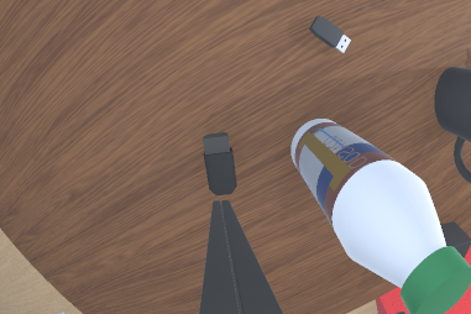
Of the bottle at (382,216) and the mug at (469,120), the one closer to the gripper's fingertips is the bottle.
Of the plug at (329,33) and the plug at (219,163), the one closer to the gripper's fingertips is the plug at (219,163).
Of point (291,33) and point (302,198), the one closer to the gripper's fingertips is point (302,198).
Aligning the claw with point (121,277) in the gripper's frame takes 113 millimeters left and 169 millimeters down.
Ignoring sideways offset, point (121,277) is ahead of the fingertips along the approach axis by 108 millimeters.
